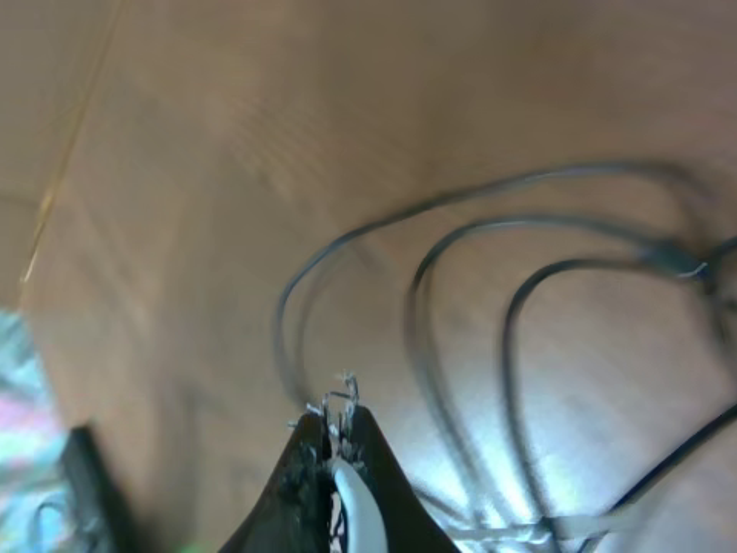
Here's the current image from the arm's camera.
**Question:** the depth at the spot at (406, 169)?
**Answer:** Somewhere near 34.6 cm.

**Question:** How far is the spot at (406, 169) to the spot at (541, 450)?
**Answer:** Best guess: 19.3 cm.

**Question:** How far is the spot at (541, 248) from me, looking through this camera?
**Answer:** 28.4 cm or so.

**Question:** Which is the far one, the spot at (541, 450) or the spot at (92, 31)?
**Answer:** Farther: the spot at (92, 31)

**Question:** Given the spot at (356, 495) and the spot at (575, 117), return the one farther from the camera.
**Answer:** Probably the spot at (575, 117).

